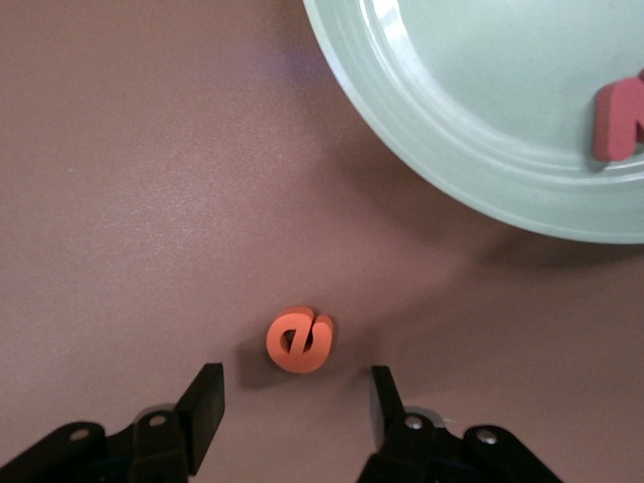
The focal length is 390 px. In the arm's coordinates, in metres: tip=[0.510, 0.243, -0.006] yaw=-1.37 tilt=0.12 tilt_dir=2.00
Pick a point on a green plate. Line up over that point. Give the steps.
Green plate: pixel (477, 90)
Where the gripper would land: (299, 383)
Error right in the image ≈ 0.065 m
Error up in the image ≈ 0.114 m
Image right, in the arm's axes = (cos(yaw), sin(yaw)) = (cos(-1.37), sin(-1.37)) = (0.199, -0.980)
Image up, in the arm's axes = (-sin(yaw), cos(yaw)) = (0.980, 0.199)
Move = error right × image right + error up × image up = 0.065 × (0.199, -0.980) + 0.114 × (0.980, 0.199) = (0.125, -0.041) m
New position = tip + move = (0.510, 0.243) + (0.125, -0.041) = (0.635, 0.202) m
Distance to move = √(0.125² + (-0.041)²) = 0.132 m
Lined up before moving (within 0.02 m)? 0.132 ≥ 0.02, so no
